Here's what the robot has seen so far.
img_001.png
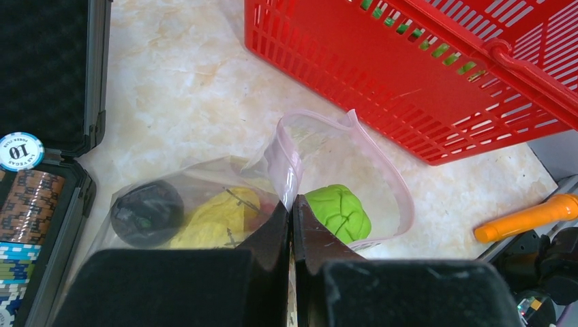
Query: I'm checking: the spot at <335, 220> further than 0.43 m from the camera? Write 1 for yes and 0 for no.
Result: 0
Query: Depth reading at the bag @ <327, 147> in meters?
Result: 0.464 m
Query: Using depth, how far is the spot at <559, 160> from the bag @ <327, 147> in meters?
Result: 0.545 m
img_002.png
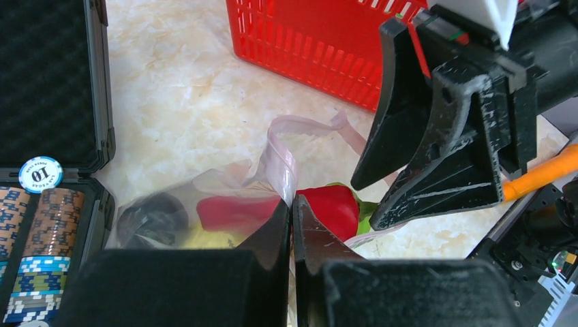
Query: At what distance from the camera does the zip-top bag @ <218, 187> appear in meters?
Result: 0.396 m
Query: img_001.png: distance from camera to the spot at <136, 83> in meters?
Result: 0.412 m
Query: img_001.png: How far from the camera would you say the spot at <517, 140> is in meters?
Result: 0.357 m
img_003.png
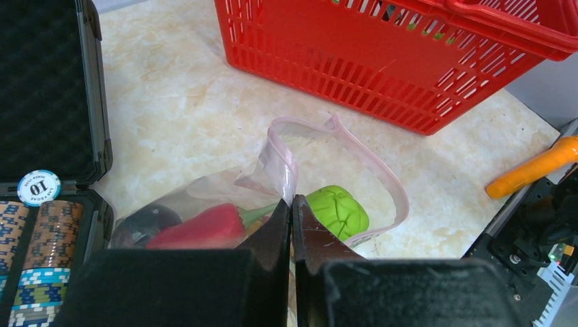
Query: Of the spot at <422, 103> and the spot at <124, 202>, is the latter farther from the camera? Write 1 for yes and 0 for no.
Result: 0
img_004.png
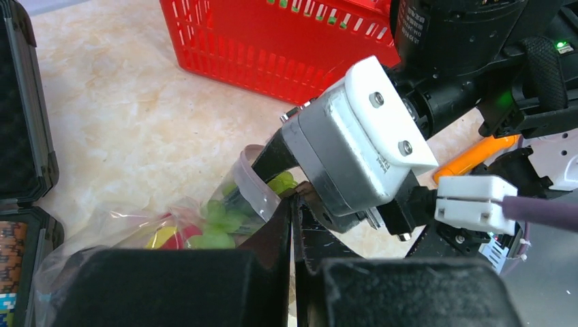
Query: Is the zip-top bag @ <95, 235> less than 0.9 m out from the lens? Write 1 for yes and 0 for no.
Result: 1
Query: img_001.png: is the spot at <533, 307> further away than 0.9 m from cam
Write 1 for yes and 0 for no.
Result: 0
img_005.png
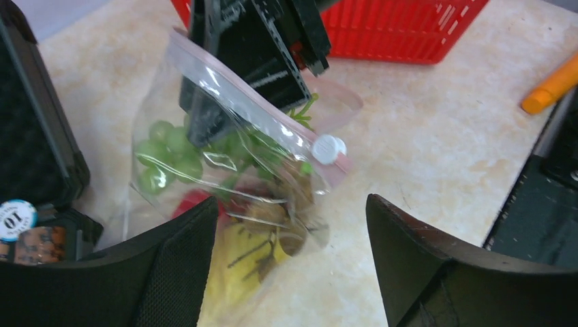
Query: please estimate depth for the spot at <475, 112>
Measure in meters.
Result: 0.407 m
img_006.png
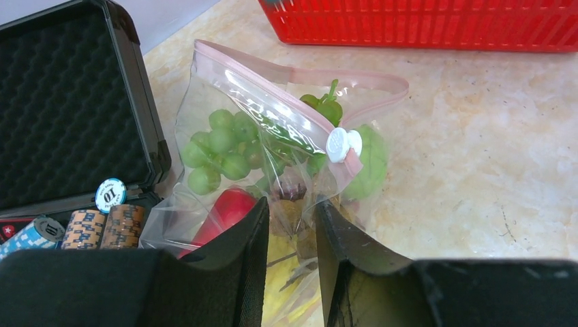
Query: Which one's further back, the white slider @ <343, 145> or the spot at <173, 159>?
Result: the spot at <173, 159>
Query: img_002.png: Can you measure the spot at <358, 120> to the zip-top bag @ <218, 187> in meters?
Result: 0.256 m
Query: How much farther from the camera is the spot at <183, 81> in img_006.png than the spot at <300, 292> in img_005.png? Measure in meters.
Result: 0.186 m
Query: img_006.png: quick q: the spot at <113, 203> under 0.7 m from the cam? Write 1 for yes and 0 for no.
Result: 1
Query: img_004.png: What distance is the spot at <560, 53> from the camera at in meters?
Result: 0.168 m
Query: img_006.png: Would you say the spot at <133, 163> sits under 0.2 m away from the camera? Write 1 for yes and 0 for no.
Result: 0
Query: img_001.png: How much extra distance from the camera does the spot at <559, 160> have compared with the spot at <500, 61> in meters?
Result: 0.355 m
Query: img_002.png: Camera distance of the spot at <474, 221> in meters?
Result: 0.455 m
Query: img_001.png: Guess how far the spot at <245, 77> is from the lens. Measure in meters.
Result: 0.465 m
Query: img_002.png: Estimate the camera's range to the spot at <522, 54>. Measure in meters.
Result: 0.136 m
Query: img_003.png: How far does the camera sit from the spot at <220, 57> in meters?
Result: 0.525 m
